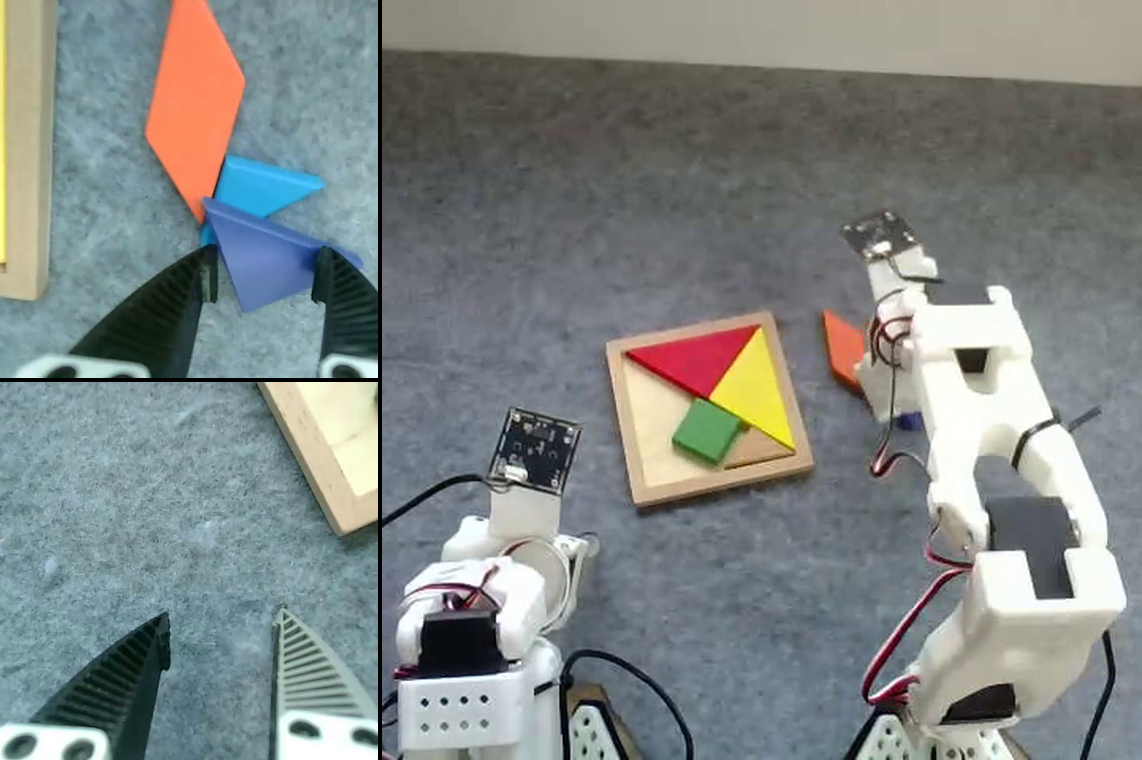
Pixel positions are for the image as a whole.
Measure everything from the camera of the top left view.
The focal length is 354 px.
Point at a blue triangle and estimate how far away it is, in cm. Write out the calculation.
Position in the image: (263, 189)
Endpoints: (219, 179), (299, 199)
Apparent size = √((299 - 219)² + (199 - 179)²) = 82 px
True size ≈ 2.7 cm
Depth = focal length · true size / apparent size = 354 · 2.7 / 82 = 11.7 cm
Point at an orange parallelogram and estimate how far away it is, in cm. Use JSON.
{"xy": [193, 103], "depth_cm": 10.5}
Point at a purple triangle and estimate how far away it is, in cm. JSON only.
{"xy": [271, 261], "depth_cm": 12.0}
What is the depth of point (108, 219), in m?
0.125
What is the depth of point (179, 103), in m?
0.105
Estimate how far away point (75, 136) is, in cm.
11.6
